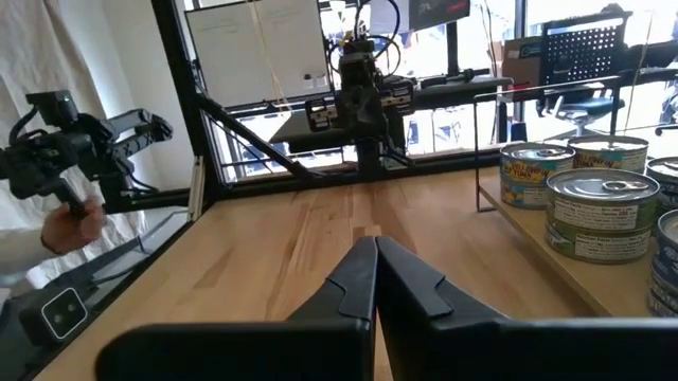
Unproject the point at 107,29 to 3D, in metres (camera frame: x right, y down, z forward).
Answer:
(-1.699, -1.157, 2.429)

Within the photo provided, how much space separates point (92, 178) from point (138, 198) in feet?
0.31

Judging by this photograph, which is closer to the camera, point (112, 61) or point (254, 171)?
point (254, 171)

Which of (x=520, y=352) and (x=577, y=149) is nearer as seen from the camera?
(x=520, y=352)

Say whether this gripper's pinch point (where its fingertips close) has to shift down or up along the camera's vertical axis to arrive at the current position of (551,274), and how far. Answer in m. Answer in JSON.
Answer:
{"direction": "down", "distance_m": 0.074}

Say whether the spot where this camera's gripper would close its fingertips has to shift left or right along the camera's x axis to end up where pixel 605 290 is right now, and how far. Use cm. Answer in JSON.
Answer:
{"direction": "right", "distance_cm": 20.3}

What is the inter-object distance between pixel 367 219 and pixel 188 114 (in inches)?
17.10

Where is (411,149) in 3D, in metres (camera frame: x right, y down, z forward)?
(0.158, -0.100, 0.829)

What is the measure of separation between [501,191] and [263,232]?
1.247ft

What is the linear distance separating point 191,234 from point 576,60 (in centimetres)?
186.6

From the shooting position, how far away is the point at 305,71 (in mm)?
1867

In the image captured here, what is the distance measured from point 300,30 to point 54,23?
4.996ft

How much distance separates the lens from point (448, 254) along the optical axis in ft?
1.46

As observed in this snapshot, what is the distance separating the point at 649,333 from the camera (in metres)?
0.04

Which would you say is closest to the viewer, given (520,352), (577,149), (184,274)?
(520,352)

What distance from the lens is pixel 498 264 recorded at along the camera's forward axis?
410 millimetres

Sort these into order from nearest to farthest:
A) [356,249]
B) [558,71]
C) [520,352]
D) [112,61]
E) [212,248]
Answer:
1. [520,352]
2. [356,249]
3. [212,248]
4. [558,71]
5. [112,61]

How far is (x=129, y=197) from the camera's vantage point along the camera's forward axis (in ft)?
2.52

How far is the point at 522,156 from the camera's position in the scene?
0.42 meters

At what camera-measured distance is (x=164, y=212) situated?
2.487 feet

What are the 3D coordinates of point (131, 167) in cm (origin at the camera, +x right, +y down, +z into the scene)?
(-47.2, -5.2, 75.5)

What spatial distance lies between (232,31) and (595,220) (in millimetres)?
1955

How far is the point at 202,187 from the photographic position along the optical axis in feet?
2.40

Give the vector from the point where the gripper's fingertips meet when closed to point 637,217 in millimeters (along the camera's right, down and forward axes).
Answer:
(237, 4, 180)

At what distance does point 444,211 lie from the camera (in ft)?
1.86

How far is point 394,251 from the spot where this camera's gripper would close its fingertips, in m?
0.02
